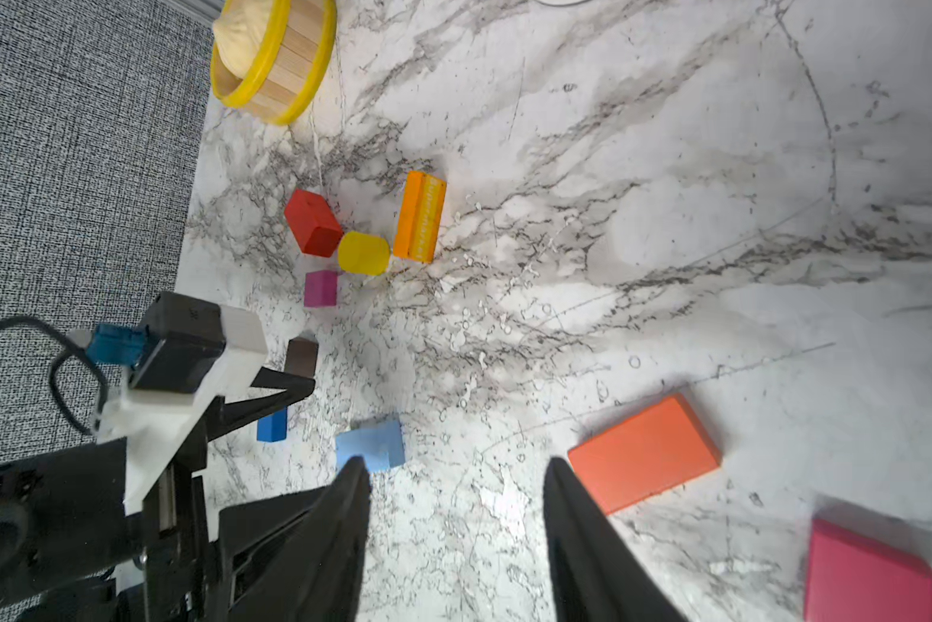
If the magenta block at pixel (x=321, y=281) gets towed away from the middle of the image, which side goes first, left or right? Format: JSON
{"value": "left"}
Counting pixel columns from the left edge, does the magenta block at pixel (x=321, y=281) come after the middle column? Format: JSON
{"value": "no"}
